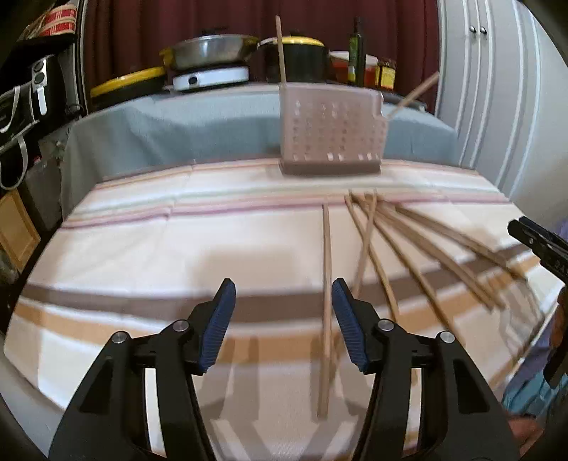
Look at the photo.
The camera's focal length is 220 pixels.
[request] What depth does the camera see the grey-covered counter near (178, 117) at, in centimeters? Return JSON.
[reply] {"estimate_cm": 45.2}
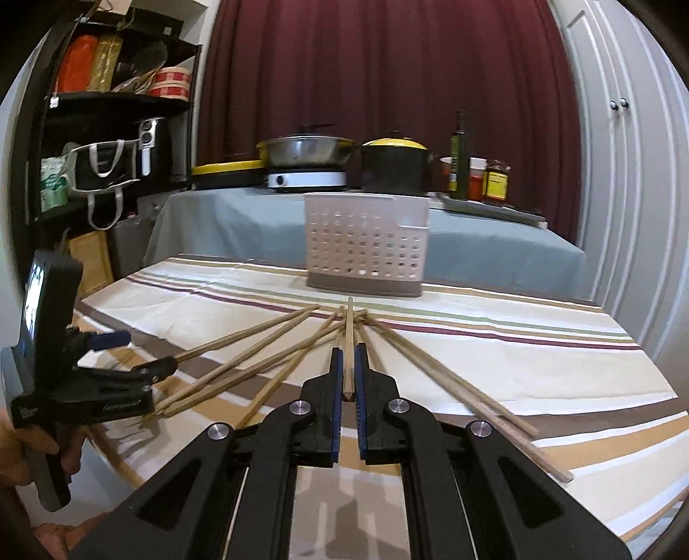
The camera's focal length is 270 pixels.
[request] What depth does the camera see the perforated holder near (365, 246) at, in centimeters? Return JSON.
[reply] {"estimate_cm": 37.7}
